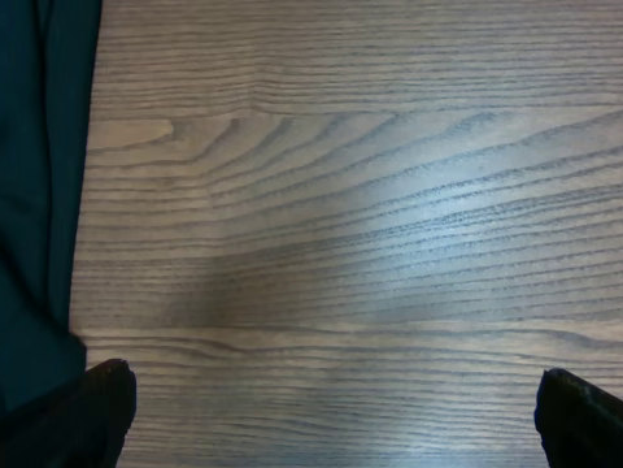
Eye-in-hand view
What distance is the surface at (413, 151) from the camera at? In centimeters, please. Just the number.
23.9
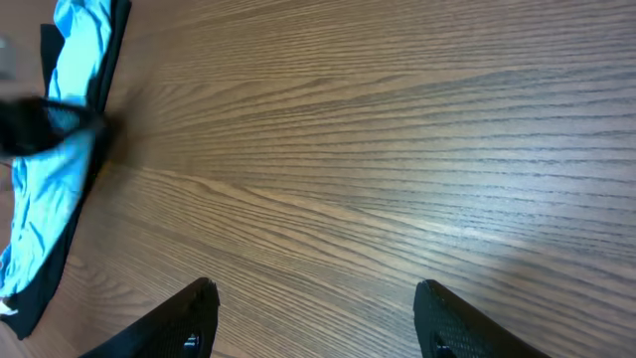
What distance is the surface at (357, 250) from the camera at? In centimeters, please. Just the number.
27.5
